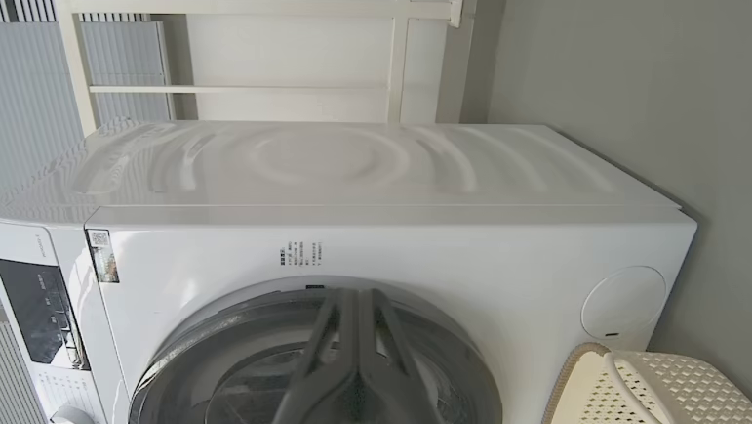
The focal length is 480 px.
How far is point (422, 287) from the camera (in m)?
0.522
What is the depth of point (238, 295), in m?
0.509
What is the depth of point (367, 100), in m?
1.229
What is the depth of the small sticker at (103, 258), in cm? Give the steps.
Actual size ≈ 6.0 cm
Edge pixels: (96, 229), (109, 283)
Size in pixels = √((109 - 96)² + (283 - 229)²) = 56 px
Depth = focal length · actual size / size in pixels = 480 · 6.0 / 56 = 51.4 cm
